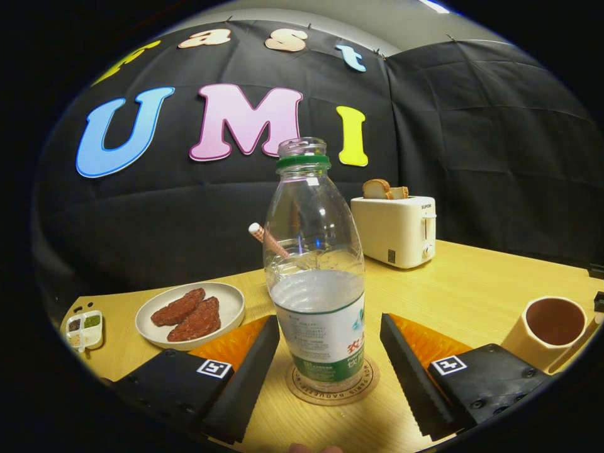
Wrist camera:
Q: What's the distance from my viewpoint to point [431, 170]? Measure in inches.
A: 33.0
Q: I need to know which is nearer the camera, point [225, 136] or point [345, 281].
A: point [345, 281]
Q: Guess how far point [340, 150] is from the lens. Measure in inches.
A: 27.5
Q: Is point [188, 323] nearer to the camera than point [170, 245], or the other way round?
A: point [188, 323]
Q: Guess how far point [250, 316] is from the lens. Measure in inches.
A: 11.1
